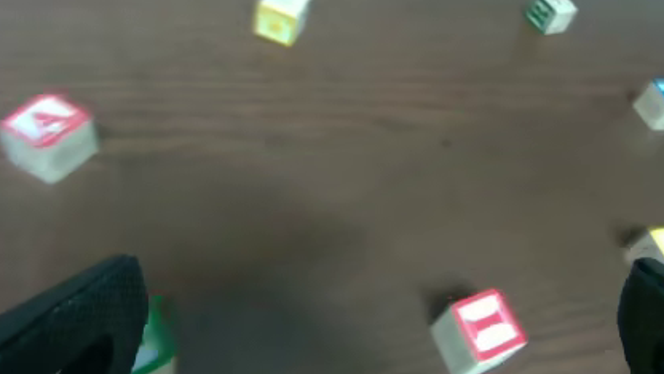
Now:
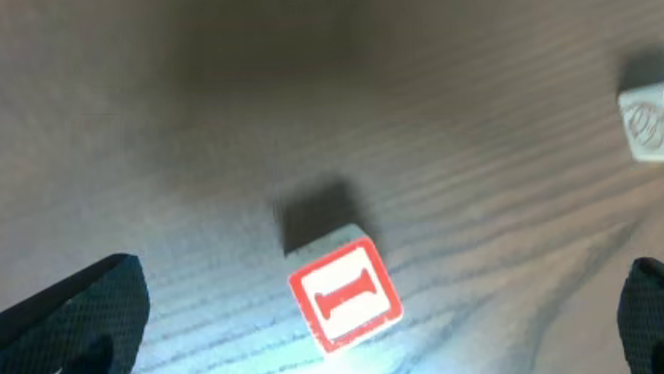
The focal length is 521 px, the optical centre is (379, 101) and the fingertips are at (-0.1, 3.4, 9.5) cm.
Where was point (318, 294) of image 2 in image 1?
[469, 320]
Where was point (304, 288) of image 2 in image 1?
[460, 315]
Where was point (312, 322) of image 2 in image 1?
[467, 339]
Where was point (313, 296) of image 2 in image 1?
[466, 321]
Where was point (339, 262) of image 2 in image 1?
[480, 302]
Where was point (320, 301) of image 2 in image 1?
[470, 324]
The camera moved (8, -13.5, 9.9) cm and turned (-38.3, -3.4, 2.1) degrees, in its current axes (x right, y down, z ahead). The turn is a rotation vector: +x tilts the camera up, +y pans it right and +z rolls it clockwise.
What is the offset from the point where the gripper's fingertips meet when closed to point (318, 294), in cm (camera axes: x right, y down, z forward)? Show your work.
Match in image 1: (469, 320)
Lens distortion: small
Without the rotation = (469, 320) rotated by (38.3, 3.4, -2.1) degrees = (499, -47)
Disparity in y = -47 - 294 = -341 px
Pixels from centre = -47 - 101 = -148 px
Depth = (focal length * move down - pixels from centre * move ahead) / disparity = (521 * (-13.5) - (-148) * 9.9) / (-341) = (-7033.5 - (-1465.2)) / (-341) = -5568.3 / (-341) = 16.3 cm
Right of the camera = (x - centre x) * depth / focal length = (318 - 379) * 16.3 / 521 = -1.9 cm
Down from the camera = (y - centre y) * depth / focal length = (294 - 101) * 16.3 / 521 = 6.0 cm
Offset = (right, down, depth) - fingertips = (-1.9, 6.0, 16.3) - (-0.1, 3.4, 9.5) = (-1.8, 2.6, 6.8) cm
Is that point where the fingertips would close? no
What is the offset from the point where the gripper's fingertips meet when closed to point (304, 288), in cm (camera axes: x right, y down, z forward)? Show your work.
Match in image 1: (460, 315)
Lens distortion: small
Without the rotation = (460, 315) rotated by (38.3, 3.4, -2.1) degrees = (491, -51)
Disparity in y = -51 - 288 = -339 px
Pixels from centre = -51 - 101 = -152 px
Depth = (focal length * move down - pixels from centre * move ahead) / disparity = (521 * (-13.5) - (-152) * 9.9) / (-339) = (-7033.5 - (-1504.8)) / (-339) = -5528.7 / (-339) = 16.3 cm
Right of the camera = (x - centre x) * depth / focal length = (304 - 379) * 16.3 / 521 = -2.3 cm
Down from the camera = (y - centre y) * depth / focal length = (288 - 101) * 16.3 / 521 = 5.9 cm
Offset = (right, down, depth) - fingertips = (-2.3, 5.9, 16.3) - (-0.1, 3.4, 9.5) = (-2.2, 2.5, 6.8) cm
Is that point where the fingertips would close? no
